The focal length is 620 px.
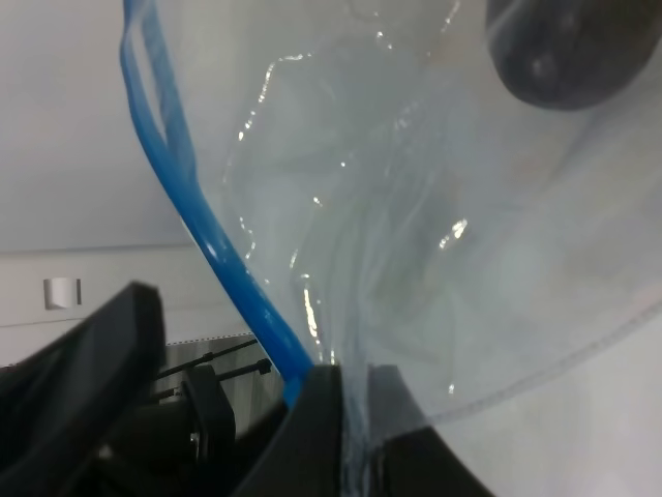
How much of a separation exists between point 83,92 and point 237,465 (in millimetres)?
466

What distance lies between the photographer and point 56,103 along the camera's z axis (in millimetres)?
747

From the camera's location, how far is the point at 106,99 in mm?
759

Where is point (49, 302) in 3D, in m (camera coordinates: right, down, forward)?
(-0.610, 0.110, 1.371)

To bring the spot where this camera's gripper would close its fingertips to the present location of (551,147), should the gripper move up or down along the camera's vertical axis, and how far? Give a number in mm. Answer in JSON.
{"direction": "up", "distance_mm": 75}

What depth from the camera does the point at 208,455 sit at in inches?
22.22

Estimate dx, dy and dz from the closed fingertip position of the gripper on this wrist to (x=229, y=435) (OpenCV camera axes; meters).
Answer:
(-0.095, 0.135, 0.450)

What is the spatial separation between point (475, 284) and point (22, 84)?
0.621 m

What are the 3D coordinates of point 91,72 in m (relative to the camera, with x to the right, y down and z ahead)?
(-0.272, -0.205, 0.720)

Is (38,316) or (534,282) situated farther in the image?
(38,316)

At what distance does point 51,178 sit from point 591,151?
773 mm

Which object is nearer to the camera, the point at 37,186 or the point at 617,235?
the point at 617,235

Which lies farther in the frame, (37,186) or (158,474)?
(37,186)

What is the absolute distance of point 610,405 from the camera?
10.1 cm

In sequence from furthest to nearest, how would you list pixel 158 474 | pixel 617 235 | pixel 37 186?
pixel 37 186, pixel 158 474, pixel 617 235

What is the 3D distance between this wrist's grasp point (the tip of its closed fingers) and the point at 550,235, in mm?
180

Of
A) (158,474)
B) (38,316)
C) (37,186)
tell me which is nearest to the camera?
(158,474)

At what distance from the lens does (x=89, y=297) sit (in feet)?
4.567

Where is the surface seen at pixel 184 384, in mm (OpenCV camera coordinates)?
(-141, 129, 611)

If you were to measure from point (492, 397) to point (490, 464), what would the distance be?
1.42 inches

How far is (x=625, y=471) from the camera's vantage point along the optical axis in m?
0.098

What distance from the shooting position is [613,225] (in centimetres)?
25.1

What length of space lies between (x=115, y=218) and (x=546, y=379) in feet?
2.660

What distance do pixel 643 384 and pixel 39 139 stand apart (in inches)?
29.95

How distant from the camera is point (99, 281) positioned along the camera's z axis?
54.50 inches

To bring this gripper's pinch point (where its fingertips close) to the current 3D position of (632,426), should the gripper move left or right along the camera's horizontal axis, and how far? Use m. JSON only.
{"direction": "right", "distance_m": 0.041}

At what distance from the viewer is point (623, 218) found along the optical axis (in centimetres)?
24.8
